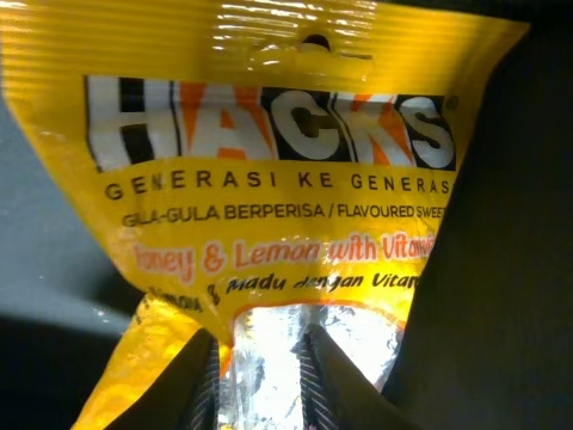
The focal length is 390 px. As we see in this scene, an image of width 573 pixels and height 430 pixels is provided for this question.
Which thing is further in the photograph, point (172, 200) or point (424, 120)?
point (424, 120)

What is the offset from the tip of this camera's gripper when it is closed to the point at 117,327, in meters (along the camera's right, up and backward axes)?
(-0.058, -0.009, -0.051)

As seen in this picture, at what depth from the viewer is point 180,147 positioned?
0.076 m

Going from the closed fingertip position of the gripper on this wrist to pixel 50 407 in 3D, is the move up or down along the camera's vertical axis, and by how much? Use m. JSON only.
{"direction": "down", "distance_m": 0.050}

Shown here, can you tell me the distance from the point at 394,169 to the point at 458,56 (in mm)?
31

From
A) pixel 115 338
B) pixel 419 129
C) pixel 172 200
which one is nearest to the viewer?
pixel 172 200

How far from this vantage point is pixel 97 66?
0.071 meters

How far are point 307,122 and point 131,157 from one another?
3.8 centimetres

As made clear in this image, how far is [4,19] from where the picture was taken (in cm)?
6.3

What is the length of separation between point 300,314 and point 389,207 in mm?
32

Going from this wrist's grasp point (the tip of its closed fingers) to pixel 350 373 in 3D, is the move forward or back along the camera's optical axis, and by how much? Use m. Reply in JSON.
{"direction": "back", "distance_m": 0.022}

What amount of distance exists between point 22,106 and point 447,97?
0.314ft

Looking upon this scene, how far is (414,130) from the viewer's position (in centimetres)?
9.7

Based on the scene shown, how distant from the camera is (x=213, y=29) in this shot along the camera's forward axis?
0.075 meters

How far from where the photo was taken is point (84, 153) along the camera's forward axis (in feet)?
0.241

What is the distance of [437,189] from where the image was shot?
9.8cm

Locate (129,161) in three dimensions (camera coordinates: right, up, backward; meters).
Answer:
(-0.031, 0.011, -0.075)

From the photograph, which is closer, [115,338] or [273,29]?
[273,29]

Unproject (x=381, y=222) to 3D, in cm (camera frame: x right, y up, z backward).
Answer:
(2.1, -0.2, -9.0)

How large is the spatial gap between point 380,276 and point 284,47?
5.5 centimetres

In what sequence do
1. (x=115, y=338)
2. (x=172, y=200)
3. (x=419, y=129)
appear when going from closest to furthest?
(x=172, y=200) < (x=419, y=129) < (x=115, y=338)

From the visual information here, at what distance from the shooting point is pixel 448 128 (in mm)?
101

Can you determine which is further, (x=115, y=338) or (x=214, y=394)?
(x=115, y=338)

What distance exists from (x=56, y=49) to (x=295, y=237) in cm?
5.8

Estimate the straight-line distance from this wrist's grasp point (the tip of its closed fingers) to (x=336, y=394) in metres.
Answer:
0.033

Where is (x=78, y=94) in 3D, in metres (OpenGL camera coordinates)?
(-0.040, 0.023, -0.072)

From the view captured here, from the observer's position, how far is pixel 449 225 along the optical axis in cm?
10.0
